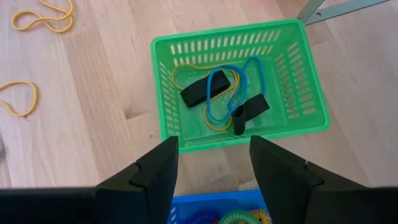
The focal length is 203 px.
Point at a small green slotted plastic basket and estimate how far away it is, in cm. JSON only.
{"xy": [303, 81], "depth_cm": 20.5}
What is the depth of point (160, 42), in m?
0.200
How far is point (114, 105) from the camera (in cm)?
24.3
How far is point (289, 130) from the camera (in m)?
0.188
